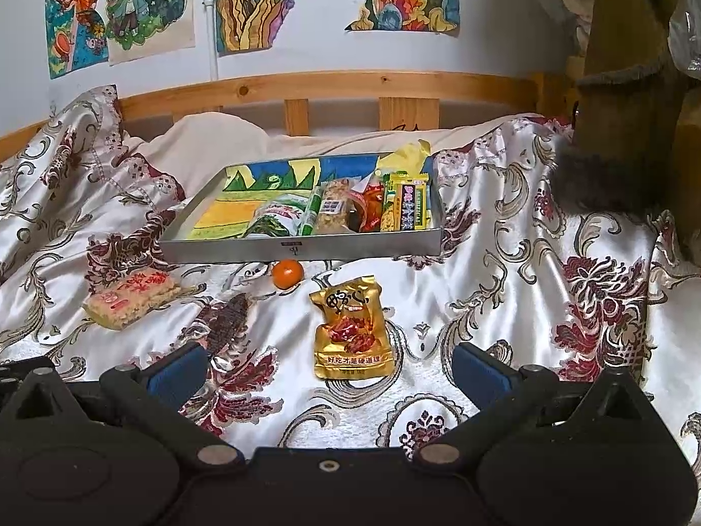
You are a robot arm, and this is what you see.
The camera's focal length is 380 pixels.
> Camera-relative depth: does the wooden bed rail located at x=407, y=98 move closer or farther to get to the grey tray located at x=425, y=241?
closer
> Toward the wooden bed rail located at x=407, y=98: does the gold packet located at x=351, y=344 go closer to the camera or farther from the camera?
farther
> vertically in the picture, does the gold packet located at x=351, y=344 go down or up to reach the grey tray located at x=425, y=241?
up
> Does the gold packet located at x=351, y=344 measure under 10 cm across? Write 1 for yes and 0 for no.
1
> which way does the grey tray located at x=425, y=241 move in the image to get to the wooden bed rail located at x=407, y=98, up or down?
up
